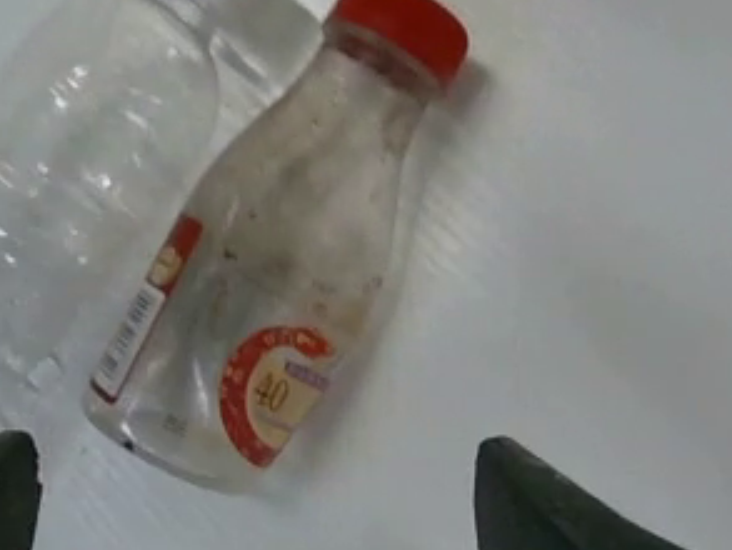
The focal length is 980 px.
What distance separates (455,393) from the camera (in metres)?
0.293

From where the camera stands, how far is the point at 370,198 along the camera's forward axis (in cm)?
27.5

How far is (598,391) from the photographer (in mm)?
285

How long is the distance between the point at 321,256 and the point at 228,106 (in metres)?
0.071

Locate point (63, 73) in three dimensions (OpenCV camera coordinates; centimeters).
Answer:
(-10.2, -6.7, 32.6)

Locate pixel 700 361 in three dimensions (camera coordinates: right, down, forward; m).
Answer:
(0.093, 0.024, 0.280)

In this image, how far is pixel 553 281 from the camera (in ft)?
0.952

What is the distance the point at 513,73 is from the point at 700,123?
0.055 metres

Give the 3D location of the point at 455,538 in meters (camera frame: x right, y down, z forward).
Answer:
(0.026, 0.078, 0.289)

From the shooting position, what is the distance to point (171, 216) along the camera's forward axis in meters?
0.315

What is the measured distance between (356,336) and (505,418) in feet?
0.165

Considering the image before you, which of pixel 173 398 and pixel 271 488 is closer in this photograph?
pixel 173 398

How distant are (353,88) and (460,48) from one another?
0.032 meters

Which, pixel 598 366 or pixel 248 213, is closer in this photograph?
pixel 248 213

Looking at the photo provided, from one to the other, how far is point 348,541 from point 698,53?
0.571ft

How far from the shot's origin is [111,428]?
25.7 cm

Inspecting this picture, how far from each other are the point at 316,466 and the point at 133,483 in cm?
6.1

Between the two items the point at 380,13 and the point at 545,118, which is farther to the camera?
the point at 545,118

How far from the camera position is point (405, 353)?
0.297m

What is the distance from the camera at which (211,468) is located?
0.260m

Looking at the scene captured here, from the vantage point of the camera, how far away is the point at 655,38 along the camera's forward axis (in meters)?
0.290
